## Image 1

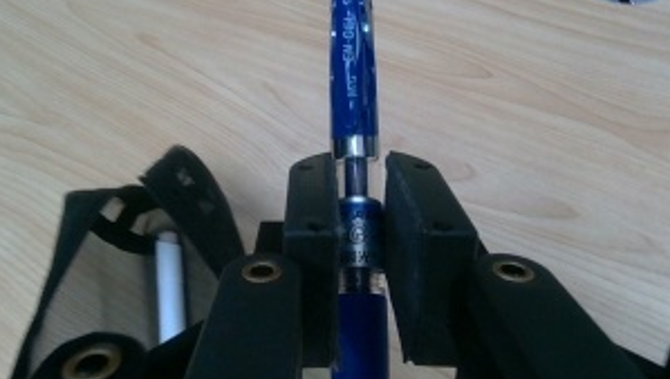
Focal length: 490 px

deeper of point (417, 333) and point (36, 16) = point (36, 16)
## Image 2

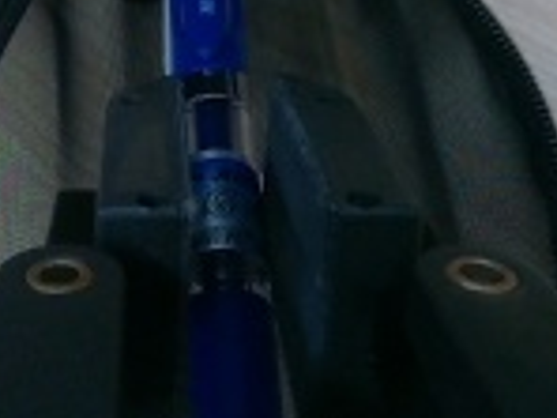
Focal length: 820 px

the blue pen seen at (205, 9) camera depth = 12.7 cm
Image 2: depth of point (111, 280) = 7.2 cm
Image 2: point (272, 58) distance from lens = 20.0 cm
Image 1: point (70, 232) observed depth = 19.9 cm
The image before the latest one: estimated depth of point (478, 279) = 7.1 cm
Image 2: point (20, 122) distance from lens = 20.0 cm
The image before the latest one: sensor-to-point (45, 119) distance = 32.5 cm
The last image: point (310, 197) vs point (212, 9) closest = point (310, 197)
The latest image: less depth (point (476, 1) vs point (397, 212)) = point (397, 212)
